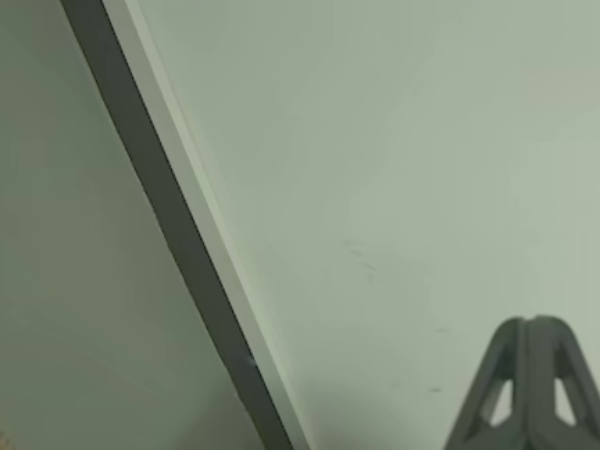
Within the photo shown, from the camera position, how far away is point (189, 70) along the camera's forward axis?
0.676 m

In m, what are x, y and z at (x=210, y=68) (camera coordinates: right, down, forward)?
(-0.072, -0.136, 0.668)

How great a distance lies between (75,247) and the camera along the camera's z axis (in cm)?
71.9

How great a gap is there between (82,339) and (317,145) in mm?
288

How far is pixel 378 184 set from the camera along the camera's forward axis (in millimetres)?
665

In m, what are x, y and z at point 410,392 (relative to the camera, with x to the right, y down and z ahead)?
(0.121, 0.191, 0.765)

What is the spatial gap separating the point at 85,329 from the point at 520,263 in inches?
16.54

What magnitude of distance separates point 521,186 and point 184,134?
320 millimetres

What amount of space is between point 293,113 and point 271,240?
0.455 ft

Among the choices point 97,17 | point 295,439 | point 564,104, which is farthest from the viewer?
point 295,439

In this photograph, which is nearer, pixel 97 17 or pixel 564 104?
pixel 564 104

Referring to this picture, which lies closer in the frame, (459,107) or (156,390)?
(459,107)

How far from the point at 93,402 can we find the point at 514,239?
434 mm

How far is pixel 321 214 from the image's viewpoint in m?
0.698

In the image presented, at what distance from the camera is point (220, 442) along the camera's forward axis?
0.846 metres

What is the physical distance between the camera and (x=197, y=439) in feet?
2.712

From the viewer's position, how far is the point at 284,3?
0.620 m

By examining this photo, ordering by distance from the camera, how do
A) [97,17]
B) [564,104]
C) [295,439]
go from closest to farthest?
[564,104]
[97,17]
[295,439]

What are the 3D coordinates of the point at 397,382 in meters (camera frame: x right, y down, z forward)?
(0.106, 0.178, 0.765)

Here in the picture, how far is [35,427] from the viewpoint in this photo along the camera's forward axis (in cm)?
65.5

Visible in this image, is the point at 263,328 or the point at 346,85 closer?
the point at 346,85

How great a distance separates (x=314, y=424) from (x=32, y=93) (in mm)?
444

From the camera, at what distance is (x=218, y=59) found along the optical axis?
662 millimetres
